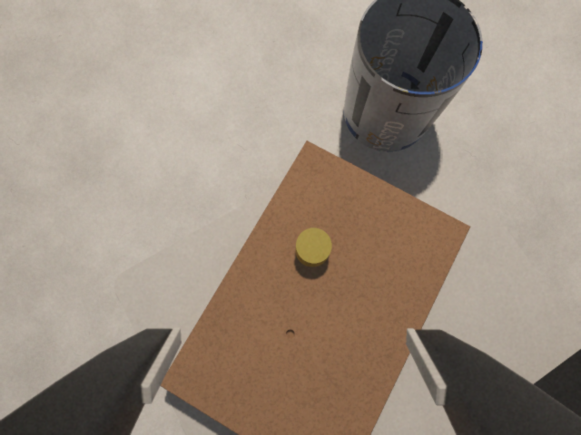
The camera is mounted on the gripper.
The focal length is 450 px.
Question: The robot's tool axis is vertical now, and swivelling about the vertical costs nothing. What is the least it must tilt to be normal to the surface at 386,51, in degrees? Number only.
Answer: 88

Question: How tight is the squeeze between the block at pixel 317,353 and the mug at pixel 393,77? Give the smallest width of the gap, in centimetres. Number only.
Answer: 2.7

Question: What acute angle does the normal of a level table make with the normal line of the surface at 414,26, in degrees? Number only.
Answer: 89

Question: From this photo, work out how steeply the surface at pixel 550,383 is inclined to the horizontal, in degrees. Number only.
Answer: 90

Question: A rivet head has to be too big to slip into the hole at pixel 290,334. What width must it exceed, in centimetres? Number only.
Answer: 0.6

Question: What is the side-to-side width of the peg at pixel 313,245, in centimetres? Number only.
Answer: 2.2

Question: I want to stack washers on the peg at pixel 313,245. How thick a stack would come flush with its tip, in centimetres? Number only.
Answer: 1.8

